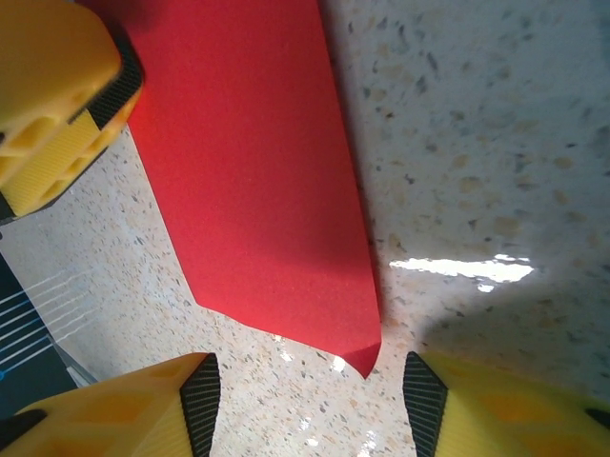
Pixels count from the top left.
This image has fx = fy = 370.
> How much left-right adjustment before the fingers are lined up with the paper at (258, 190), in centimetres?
left: 1.5 cm
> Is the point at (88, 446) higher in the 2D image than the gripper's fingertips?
no
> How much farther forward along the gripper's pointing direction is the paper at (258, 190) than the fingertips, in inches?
1.2 in
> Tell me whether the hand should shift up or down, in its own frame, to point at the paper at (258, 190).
up
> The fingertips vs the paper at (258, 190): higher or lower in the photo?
lower
